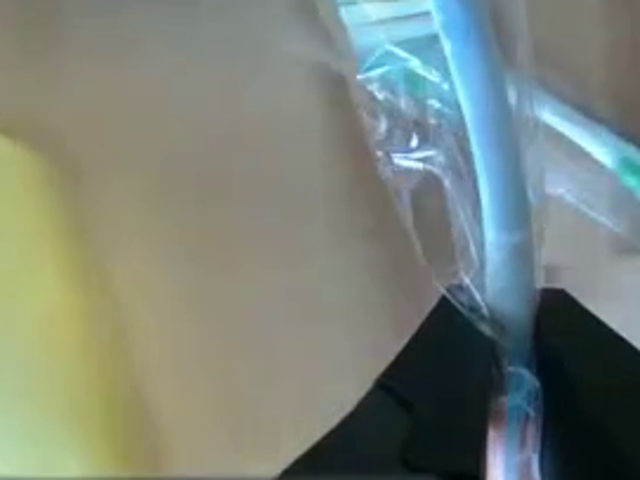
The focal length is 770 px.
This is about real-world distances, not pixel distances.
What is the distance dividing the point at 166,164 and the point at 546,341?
0.133 m

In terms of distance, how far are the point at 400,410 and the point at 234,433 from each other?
156mm

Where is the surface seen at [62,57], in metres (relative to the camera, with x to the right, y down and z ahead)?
(-0.062, -0.045, 0.196)

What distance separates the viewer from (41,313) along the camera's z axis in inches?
8.53

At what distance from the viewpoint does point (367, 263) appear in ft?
0.637

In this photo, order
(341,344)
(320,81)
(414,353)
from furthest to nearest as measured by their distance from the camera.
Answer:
1. (341,344)
2. (320,81)
3. (414,353)

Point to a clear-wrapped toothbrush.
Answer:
[438, 55]

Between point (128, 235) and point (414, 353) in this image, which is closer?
point (414, 353)

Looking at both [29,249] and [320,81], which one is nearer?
[320,81]

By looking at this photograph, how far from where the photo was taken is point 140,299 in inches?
8.35

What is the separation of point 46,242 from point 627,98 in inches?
5.91

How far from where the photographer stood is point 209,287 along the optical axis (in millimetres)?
206

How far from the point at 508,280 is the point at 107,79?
132 millimetres

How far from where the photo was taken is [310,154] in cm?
18.9

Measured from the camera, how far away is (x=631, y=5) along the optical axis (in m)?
0.160

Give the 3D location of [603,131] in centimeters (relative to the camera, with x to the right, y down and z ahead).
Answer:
(6.6, -2.5, 17.0)

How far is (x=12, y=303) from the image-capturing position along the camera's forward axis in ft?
0.714

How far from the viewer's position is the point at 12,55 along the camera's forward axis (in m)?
0.199
